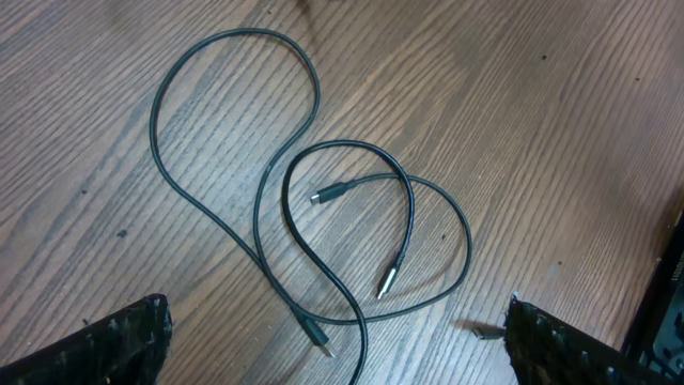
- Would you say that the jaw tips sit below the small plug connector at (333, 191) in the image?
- Yes.
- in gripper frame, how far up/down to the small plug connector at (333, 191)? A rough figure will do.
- 2 inches down.
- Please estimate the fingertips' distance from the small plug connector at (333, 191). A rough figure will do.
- 8 inches.
